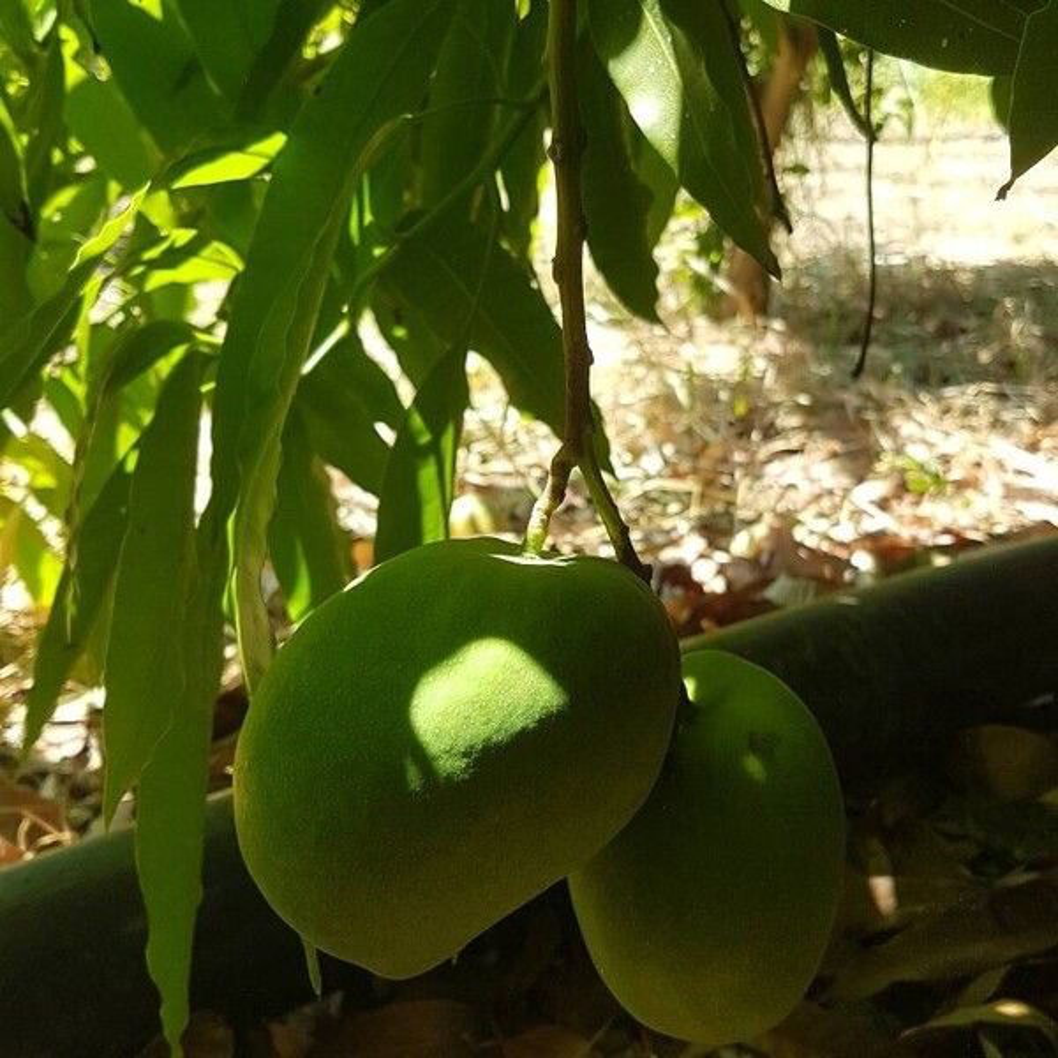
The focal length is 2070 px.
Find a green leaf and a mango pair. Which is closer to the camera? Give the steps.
Green leaf: at (152, 586), depth ≈ 65.9 cm
Mango pair: at (536, 783), depth ≈ 50.1 cm
Comparison: 50.1 < 65.9
Closer: mango pair
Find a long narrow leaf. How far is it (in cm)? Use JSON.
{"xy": [178, 799], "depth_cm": 66.7}
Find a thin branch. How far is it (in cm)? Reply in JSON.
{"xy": [870, 224], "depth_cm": 74.6}
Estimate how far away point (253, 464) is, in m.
0.58
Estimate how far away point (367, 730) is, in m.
0.50
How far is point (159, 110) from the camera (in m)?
0.77
